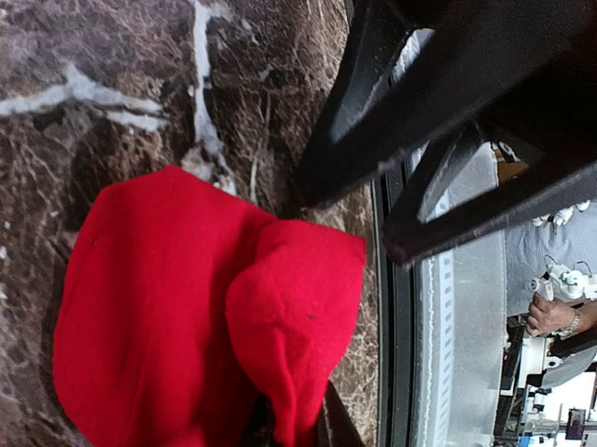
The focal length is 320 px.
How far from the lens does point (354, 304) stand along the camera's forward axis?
0.09m

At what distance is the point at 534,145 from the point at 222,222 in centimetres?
9.4

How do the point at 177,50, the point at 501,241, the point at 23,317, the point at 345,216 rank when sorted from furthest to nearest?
1. the point at 501,241
2. the point at 345,216
3. the point at 177,50
4. the point at 23,317

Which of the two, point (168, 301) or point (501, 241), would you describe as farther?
point (501, 241)

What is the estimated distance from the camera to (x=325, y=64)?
0.14 m

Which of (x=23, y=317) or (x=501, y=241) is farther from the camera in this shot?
(x=501, y=241)

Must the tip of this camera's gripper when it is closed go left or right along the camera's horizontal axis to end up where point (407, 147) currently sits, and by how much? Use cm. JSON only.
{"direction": "right", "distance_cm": 2.2}

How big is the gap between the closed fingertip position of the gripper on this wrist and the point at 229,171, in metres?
0.07

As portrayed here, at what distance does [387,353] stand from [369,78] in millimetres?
138

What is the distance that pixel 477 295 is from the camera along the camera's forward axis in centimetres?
30.7

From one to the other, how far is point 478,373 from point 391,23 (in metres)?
0.40

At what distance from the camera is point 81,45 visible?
0.210 feet

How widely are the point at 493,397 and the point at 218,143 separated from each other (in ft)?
1.99

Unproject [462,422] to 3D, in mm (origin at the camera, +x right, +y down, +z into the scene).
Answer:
(186, 214, 267)

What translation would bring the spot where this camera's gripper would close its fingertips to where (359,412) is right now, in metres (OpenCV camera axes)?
(0.031, 0.040, 0.045)

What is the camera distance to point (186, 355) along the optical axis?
0.07 meters

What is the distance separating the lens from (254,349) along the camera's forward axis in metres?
0.07

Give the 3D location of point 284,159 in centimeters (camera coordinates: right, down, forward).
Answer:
(-0.2, -2.4, 11.6)

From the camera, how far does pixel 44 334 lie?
2.13 inches

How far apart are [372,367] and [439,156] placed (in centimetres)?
10.6

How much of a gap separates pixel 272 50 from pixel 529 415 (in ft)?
8.93

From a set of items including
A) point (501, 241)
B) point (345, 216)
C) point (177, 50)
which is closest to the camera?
point (177, 50)

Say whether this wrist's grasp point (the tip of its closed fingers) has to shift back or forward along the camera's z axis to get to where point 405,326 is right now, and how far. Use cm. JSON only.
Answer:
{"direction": "forward", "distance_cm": 8.3}

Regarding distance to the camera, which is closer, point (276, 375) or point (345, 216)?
point (276, 375)

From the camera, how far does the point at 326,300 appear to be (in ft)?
0.28

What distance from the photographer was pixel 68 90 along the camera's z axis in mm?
62

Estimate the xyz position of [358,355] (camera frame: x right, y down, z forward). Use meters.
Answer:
(0.031, 0.060, 0.138)
